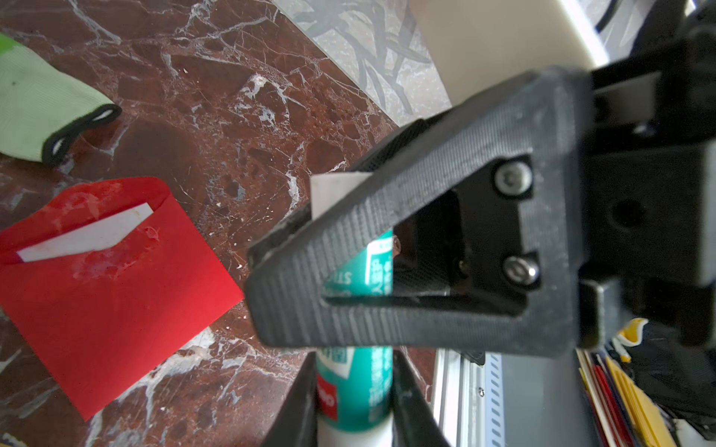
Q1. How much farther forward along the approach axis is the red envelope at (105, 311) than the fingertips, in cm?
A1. 6.5

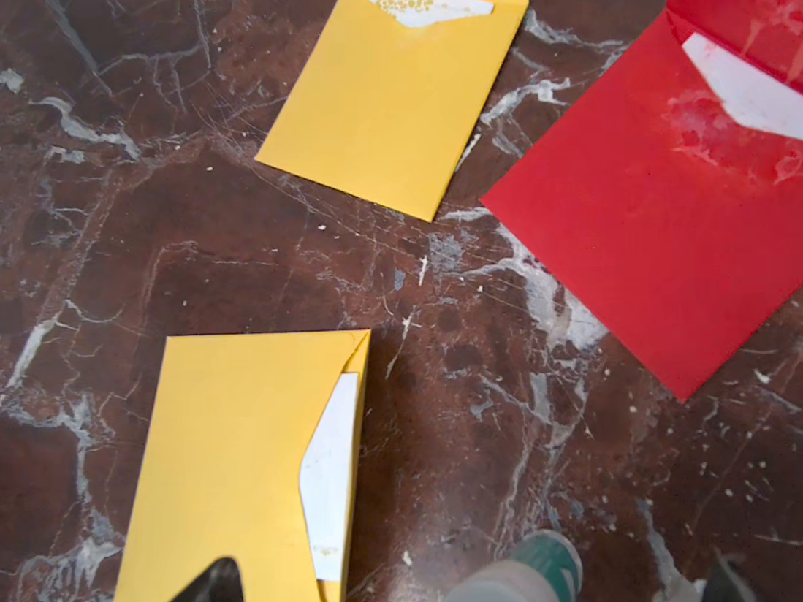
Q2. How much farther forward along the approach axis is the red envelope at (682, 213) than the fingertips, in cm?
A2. 11.7

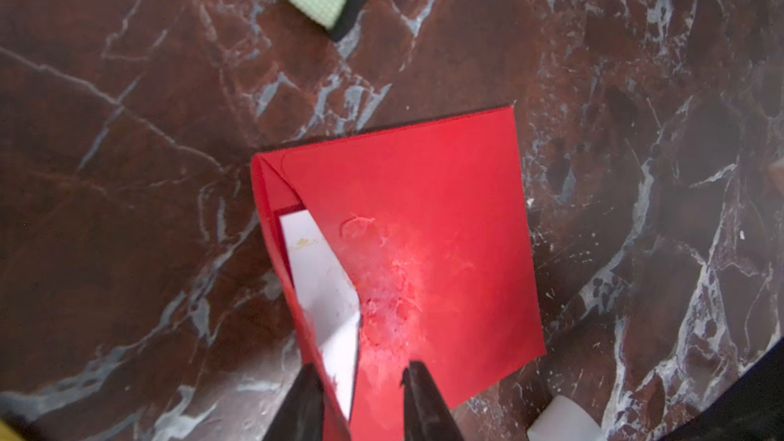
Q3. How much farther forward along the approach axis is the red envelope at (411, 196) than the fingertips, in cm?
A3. 5.0

